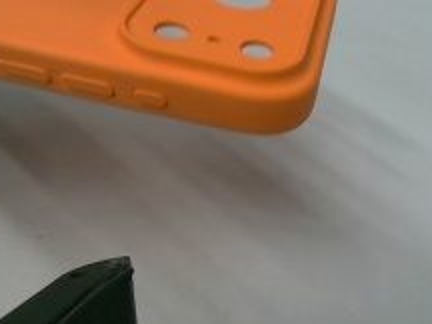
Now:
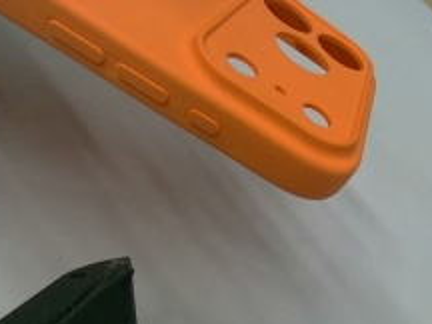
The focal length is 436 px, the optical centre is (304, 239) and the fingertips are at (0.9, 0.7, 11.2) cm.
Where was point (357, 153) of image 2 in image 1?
[311, 70]
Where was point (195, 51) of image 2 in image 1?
[120, 36]
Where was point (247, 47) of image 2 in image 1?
[176, 11]
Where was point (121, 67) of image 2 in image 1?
[64, 77]
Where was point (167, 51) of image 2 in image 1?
[97, 47]
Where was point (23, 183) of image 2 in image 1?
[73, 215]
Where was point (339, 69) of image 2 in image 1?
out of view
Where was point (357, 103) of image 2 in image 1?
[306, 19]
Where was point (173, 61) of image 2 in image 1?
[103, 53]
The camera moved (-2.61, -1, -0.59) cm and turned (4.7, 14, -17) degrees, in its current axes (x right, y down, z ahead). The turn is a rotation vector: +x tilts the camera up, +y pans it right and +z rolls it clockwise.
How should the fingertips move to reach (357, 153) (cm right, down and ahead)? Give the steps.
Same point in image 1: (311, 70)
Lens distortion: small
Corrected for the turn = (311, 70) rotated by (-4.7, -14, 17) degrees = (249, 101)
Parallax in x = 249 - 357 = -108 px
Pixels from centre = 249 - 304 = -55 px
Depth = (focal length * move right - pixels from centre * move ahead) / parallax = (436 * (-2.61) - (-55) * (-0.59)) / (-108) = (-1137.96 - 32.45) / (-108) = -1170.41 / (-108) = 10.8 cm
Right of the camera = (x - centre x) * depth / focal length = (357 - 304) * 10.8 / 436 = 1.3 cm
Down from the camera = (y - centre y) * depth / focal length = (153 - 239) * 10.8 / 436 = -2.1 cm
From the fingertips = (right, down, depth) - fingertips = (1.3, -2.1, 10.8) - (0.9, 0.7, 11.2) = (0.4, -2.8, -0.4) cm
Between the fingers? no
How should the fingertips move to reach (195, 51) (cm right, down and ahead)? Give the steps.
Same point in image 1: (120, 36)
Lens distortion: small
Corrected for the turn = (120, 36) rotated by (-4.7, -14, 17) degrees = (63, -9)
Parallax in x = 63 - 195 = -132 px
Pixels from centre = 63 - 304 = -241 px
Depth = (focal length * move right - pixels from centre * move ahead) / parallax = (436 * (-2.61) - (-241) * (-0.59)) / (-132) = (-1137.96 - 142.19) / (-132) = -1280.15 / (-132) = 9.7 cm
Right of the camera = (x - centre x) * depth / focal length = (195 - 304) * 9.7 / 436 = -2.4 cm
Down from the camera = (y - centre y) * depth / focal length = (51 - 239) * 9.7 / 436 = -4.2 cm
From the fingertips = (right, down, depth) - fingertips = (-2.4, -4.2, 9.7) - (0.9, 0.7, 11.2) = (-3.3, -4.9, -1.5) cm
Between the fingers? no
